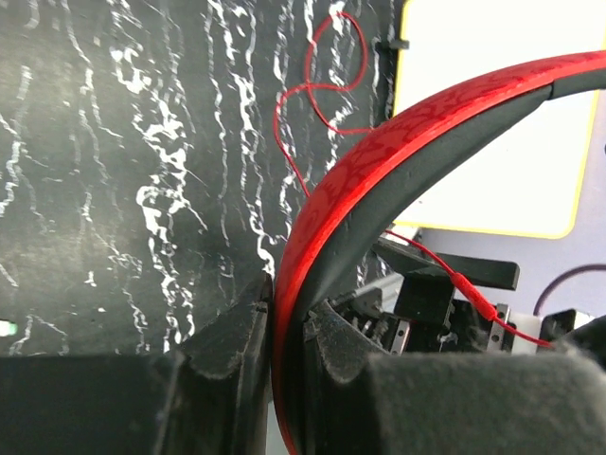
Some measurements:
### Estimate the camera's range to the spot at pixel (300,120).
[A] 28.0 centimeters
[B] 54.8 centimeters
B

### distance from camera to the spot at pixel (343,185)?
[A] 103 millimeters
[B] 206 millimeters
A

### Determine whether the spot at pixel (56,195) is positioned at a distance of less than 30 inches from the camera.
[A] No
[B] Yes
B

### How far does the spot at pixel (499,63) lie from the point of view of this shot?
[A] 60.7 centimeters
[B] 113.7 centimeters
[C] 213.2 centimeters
A

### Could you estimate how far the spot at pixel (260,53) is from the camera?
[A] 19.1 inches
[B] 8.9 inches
A

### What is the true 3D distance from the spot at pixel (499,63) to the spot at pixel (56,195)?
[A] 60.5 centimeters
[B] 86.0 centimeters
A

